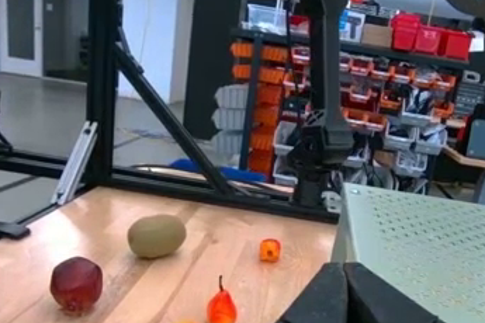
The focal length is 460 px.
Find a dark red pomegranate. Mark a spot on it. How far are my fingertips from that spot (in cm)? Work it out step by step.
Where the fingertips would meet: at (339, 280), depth ≈ 10.9 cm
Dark red pomegranate: at (76, 280), depth ≈ 40.6 cm
Ahead = object depth - fingertip depth = 40.6 - 10.9 = 29.7 cm
Right of the fingertips ≈ -20.7 cm
Down from the fingertips ≈ 5.1 cm
Distance = √(ahead² + right² + down²) = √(29.7² + (-20.7)² + 5.1²) = 36.6 cm
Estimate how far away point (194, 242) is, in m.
0.612
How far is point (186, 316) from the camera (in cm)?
44.3
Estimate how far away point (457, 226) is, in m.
0.338
